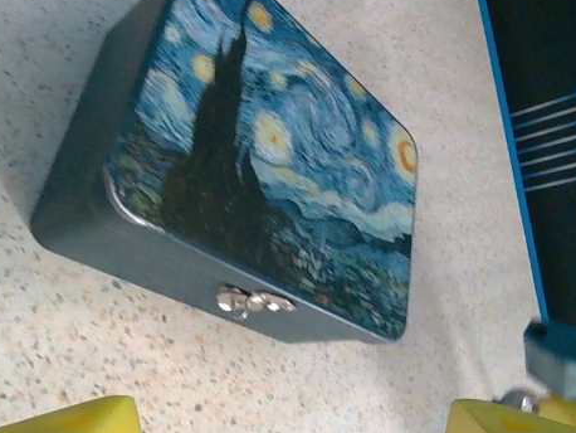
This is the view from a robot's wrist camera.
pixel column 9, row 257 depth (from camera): 7.6 in.
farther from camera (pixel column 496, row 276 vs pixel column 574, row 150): Pixel column 574, row 150.
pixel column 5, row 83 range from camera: 8.1 in.
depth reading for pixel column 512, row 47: 28.5 in.
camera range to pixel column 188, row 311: 9.7 in.
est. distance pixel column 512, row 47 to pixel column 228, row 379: 26.7 in.
